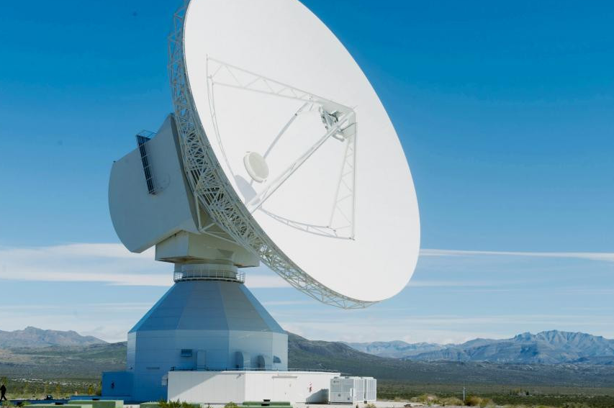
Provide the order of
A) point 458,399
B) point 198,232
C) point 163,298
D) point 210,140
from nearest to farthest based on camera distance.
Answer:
1. point 210,140
2. point 198,232
3. point 163,298
4. point 458,399

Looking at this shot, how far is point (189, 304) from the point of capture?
1467 inches

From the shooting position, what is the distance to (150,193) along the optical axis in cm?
3429

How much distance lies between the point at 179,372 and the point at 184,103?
1353 cm

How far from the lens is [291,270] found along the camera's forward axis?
27742 millimetres

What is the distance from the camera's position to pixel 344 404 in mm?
37874

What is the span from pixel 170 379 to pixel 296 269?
10854mm

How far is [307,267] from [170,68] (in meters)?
8.65

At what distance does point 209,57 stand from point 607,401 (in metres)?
54.8

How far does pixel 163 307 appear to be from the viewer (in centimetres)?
3791

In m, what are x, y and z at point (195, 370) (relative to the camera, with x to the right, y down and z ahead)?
(-5.17, 7.74, 35.20)

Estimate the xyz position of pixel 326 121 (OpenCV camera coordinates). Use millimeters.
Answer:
(820, -3482, 31982)

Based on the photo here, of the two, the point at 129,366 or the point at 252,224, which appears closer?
the point at 252,224

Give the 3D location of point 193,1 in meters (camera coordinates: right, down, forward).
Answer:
(-3.98, -7.08, 26.84)

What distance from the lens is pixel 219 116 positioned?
2771cm

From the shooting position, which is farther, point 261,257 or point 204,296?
point 204,296

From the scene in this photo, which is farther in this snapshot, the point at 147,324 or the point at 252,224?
the point at 147,324

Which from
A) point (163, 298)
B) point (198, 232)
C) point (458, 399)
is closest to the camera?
point (198, 232)

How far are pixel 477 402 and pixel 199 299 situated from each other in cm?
1848

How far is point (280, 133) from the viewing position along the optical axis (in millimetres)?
30889

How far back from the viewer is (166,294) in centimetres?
3882

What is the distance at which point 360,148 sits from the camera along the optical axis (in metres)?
33.4

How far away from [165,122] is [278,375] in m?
13.2
